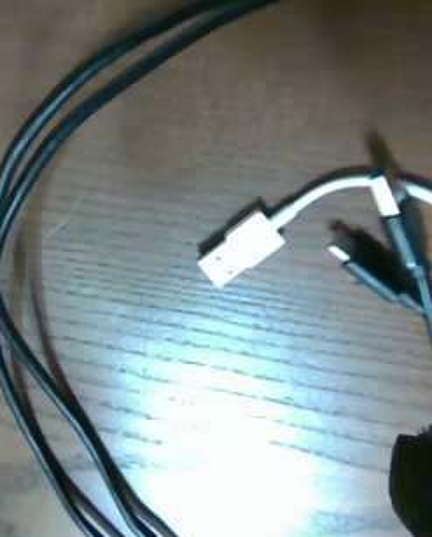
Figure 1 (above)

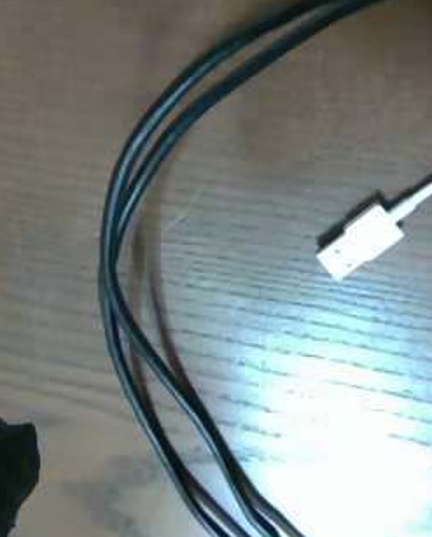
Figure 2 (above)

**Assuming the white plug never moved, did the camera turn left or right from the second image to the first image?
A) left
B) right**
B

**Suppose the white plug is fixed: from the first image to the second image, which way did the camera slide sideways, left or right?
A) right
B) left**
B

